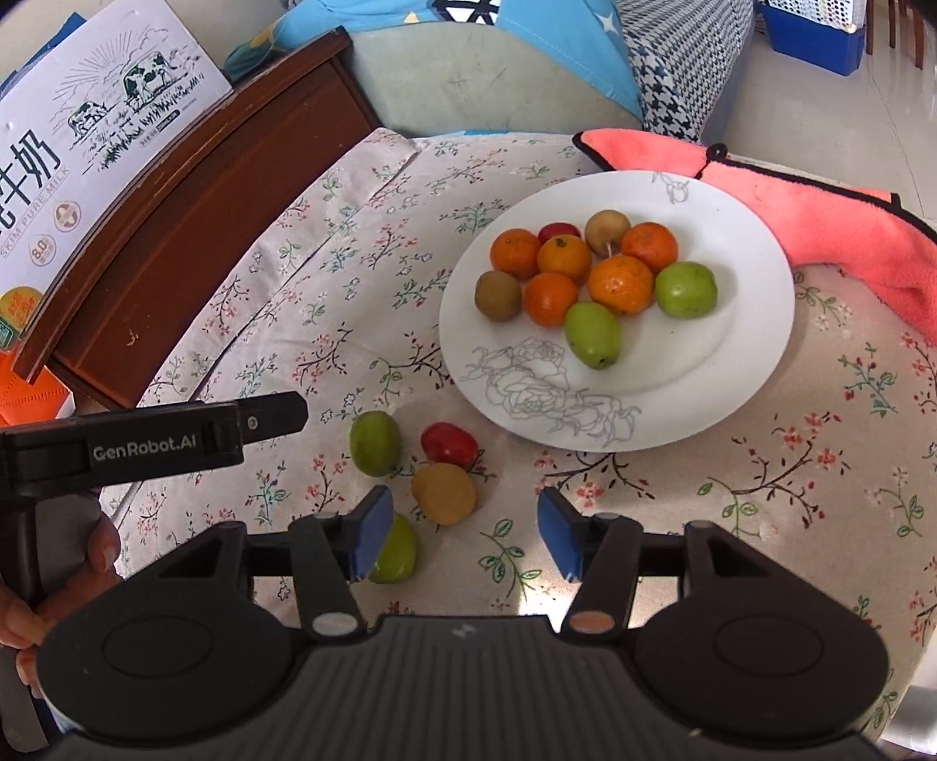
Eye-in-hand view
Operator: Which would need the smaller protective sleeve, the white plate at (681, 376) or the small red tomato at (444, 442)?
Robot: The small red tomato
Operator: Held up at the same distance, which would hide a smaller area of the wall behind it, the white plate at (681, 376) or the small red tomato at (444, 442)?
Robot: The small red tomato
